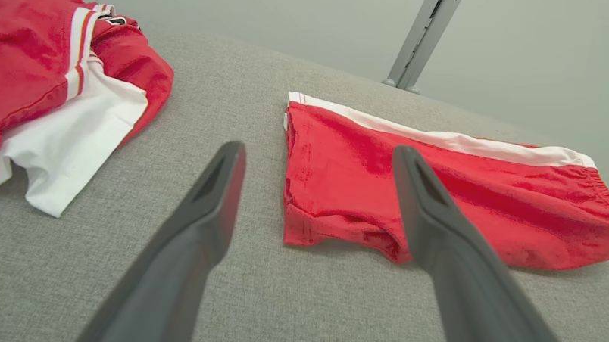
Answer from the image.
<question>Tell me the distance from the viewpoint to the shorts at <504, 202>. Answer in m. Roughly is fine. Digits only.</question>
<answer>0.31</answer>
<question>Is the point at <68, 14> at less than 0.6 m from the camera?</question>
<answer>Yes.</answer>
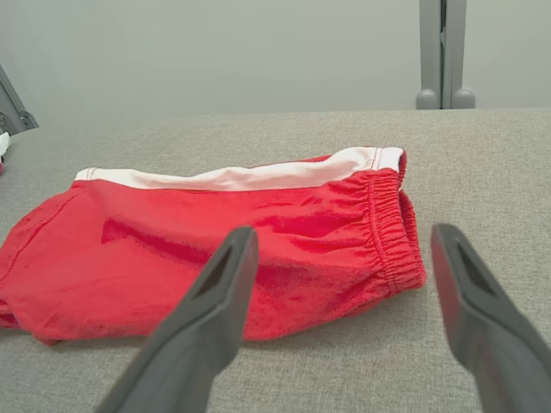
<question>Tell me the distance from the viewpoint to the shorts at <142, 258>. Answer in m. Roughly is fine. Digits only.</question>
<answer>0.30</answer>
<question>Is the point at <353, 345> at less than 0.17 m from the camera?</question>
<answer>No.</answer>
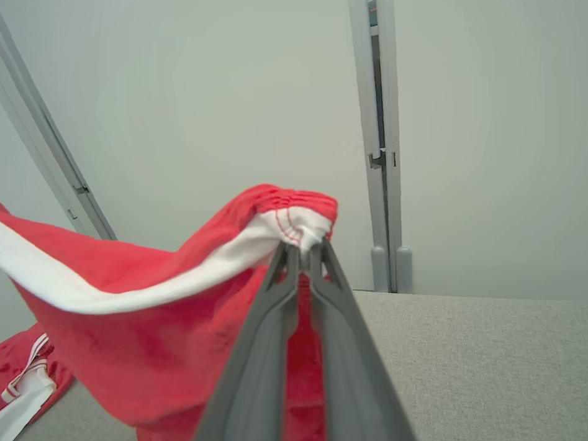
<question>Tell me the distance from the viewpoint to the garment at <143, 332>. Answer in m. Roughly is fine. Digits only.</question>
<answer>0.15</answer>
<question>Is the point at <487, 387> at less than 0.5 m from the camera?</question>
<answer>Yes.</answer>
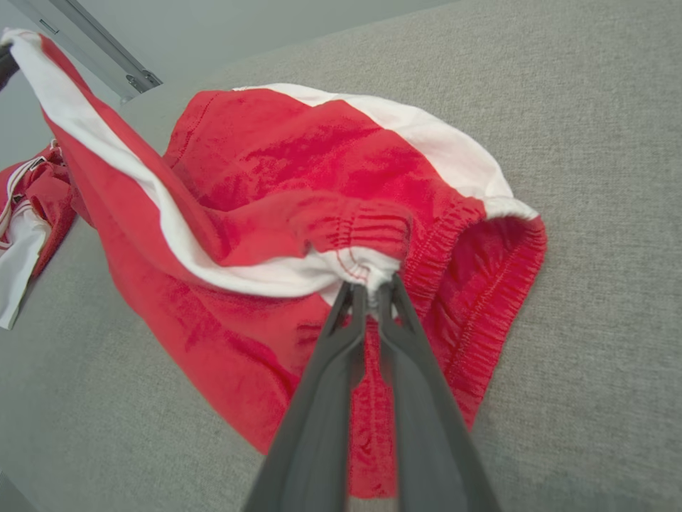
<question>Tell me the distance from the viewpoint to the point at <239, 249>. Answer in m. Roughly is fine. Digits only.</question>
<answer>0.14</answer>
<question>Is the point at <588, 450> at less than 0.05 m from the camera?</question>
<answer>No.</answer>
